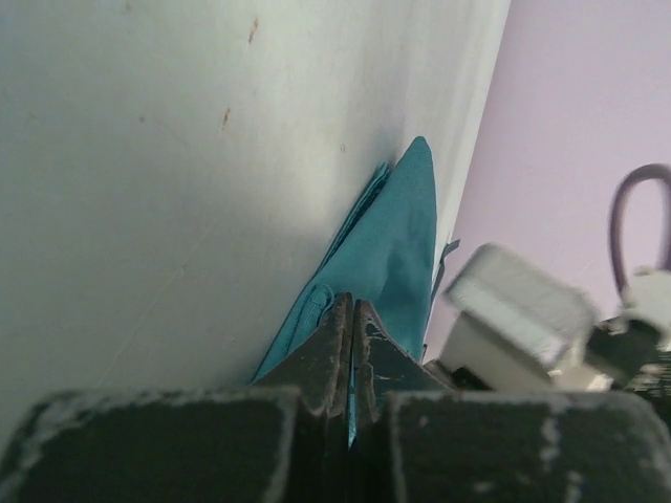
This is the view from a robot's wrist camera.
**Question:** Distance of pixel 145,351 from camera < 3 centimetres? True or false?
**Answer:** false

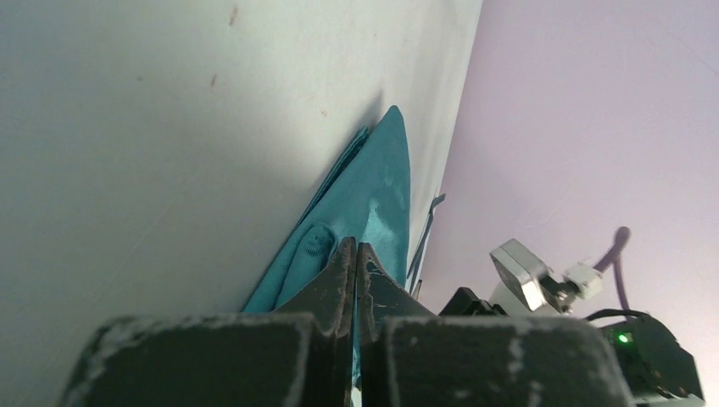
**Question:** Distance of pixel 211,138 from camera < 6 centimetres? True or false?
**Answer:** false

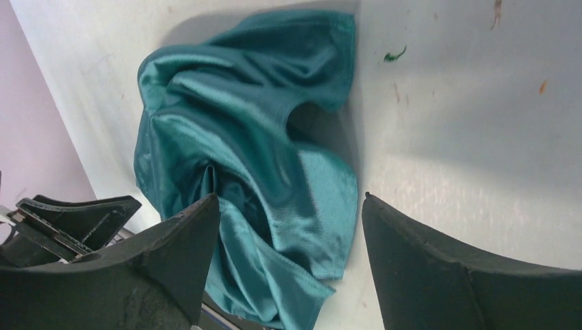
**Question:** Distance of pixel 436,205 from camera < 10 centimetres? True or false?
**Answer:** false

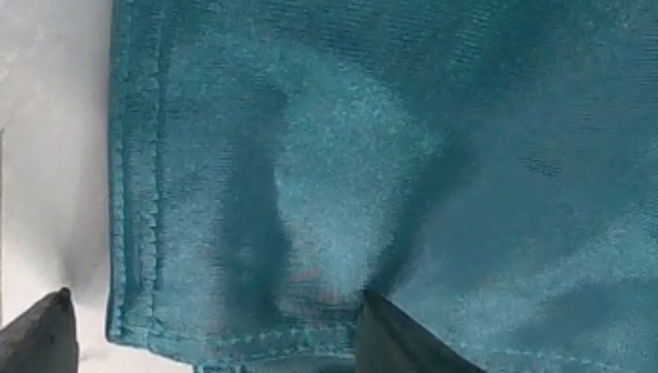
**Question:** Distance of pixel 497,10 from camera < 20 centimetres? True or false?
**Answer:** true

